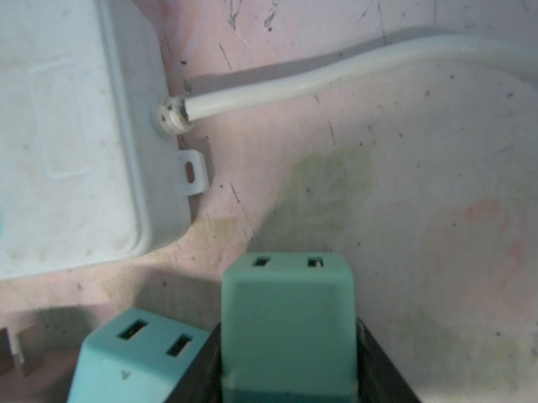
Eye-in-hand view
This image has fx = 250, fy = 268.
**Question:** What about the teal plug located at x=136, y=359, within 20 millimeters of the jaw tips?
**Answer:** No.

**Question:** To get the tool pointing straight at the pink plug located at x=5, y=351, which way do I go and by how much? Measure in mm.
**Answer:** 105 millimeters to the left, then 5 millimeters down.

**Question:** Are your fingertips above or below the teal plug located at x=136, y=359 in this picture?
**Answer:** Above.

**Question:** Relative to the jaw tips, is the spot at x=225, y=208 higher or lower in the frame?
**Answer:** Higher.

